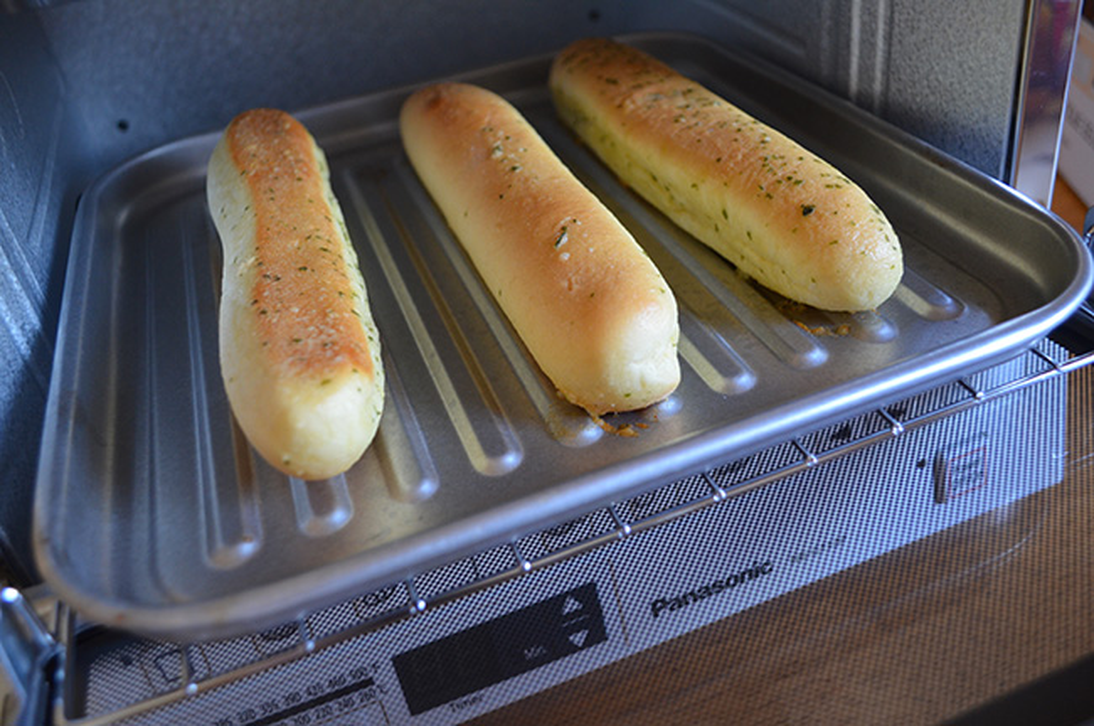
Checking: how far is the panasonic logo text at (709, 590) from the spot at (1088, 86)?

23.2 centimeters.

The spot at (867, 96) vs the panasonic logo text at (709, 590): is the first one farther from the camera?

Yes.

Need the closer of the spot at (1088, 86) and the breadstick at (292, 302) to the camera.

The breadstick at (292, 302).

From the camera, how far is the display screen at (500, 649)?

34.6 centimeters.

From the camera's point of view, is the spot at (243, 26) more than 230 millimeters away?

Yes.

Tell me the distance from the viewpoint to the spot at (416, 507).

34.1 centimeters.

